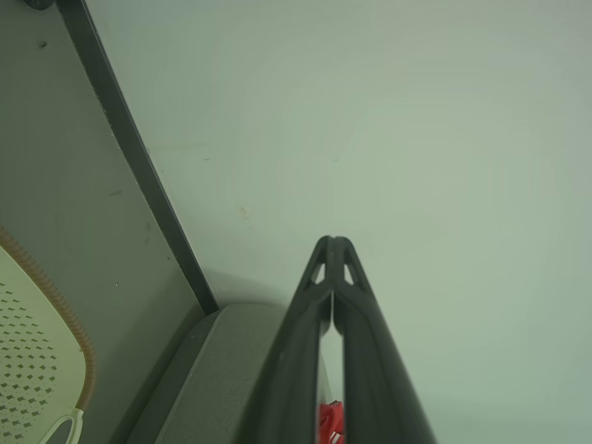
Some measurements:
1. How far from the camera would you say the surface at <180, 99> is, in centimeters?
58.2
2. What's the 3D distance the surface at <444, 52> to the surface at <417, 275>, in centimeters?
46.1
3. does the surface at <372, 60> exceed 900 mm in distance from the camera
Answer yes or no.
no
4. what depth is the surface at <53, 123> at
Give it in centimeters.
53.1
